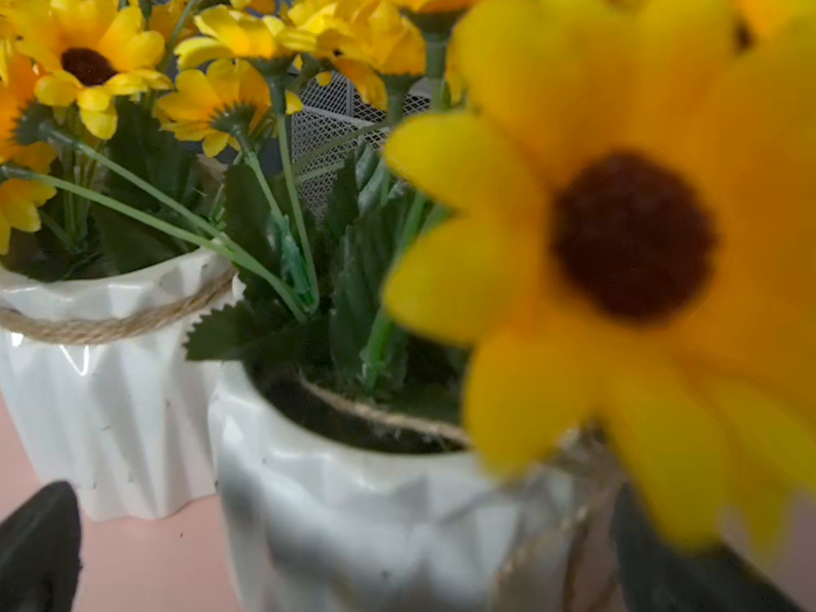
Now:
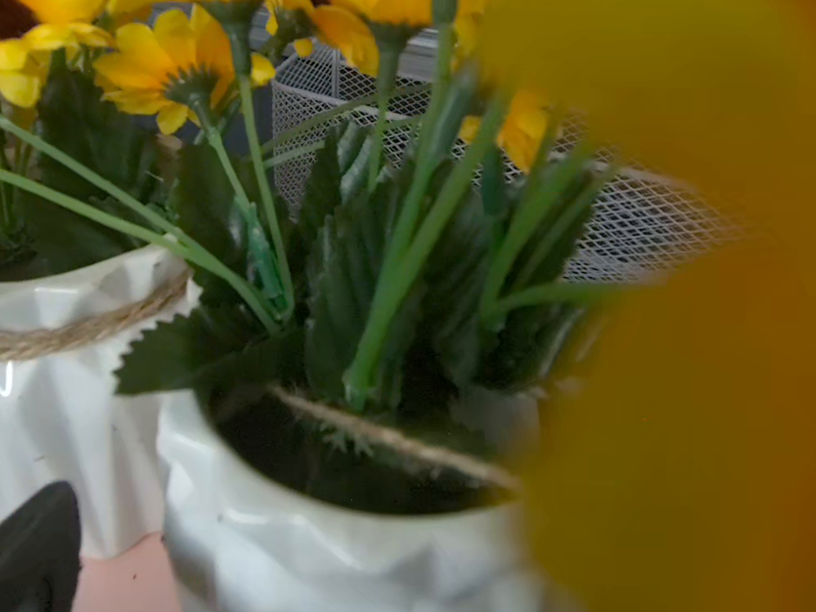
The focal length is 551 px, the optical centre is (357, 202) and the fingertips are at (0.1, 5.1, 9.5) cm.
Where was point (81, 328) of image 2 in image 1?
[143, 318]
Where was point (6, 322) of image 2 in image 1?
[85, 312]
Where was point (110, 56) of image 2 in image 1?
[169, 95]
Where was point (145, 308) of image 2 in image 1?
[194, 302]
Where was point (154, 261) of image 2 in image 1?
[203, 263]
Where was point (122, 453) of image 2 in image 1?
[173, 425]
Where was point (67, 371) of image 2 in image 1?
[131, 354]
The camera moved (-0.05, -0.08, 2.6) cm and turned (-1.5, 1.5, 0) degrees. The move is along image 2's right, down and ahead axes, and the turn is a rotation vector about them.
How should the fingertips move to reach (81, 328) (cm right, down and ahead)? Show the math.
Match in image 1: (143, 318)
Lens distortion: small
Without the rotation = (143, 318) rotated by (1.5, -1.5, 0) degrees = (127, 304)
Parallax in x = 127 - 81 = 46 px
Pixels from centre = 127 - 357 = -230 px
Depth = (focal length × move right - pixels from centre × move ahead) / parallax = (551 × (-0.05) - (-230) × 2.6) / 46 = (-27.55 - (-598)) / 46 = 570.45 / 46 = 12.4 cm
Right of the camera = (x - centre x) × depth / focal length = (81 - 357) × 12.4 / 551 = -6.2 cm
Down from the camera = (y - centre y) × depth / focal length = (328 - 202) × 12.4 / 551 = 2.8 cm
Offset = (right, down, depth) - fingertips = (-6.2, 2.8, 12.4) - (0.1, 5.1, 9.5) = (-6.3, -2.3, 2.9) cm
Is that point where the fingertips would close? no
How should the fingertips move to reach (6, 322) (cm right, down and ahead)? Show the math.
Match in image 1: (85, 312)
Lens distortion: small
Without the rotation = (85, 312) rotated by (1.5, -1.5, 0) degrees = (68, 298)
Parallax in x = 68 - 6 = 62 px
Pixels from centre = 68 - 357 = -289 px
Depth = (focal length × move right - pixels from centre × move ahead) / parallax = (551 × (-0.05) - (-289) × 2.6) / 62 = (-27.55 - (-751.4)) / 62 = 723.85 / 62 = 11.7 cm
Right of the camera ≈ -7.4 cm
Down from the camera ≈ 2.4 cm
Offset = (right, down, depth) - fingertips = (-7.4, 2.4, 11.7) - (0.1, 5.1, 9.5) = (-7.5, -2.7, 2.2) cm
Is that point where the fingertips would close? no
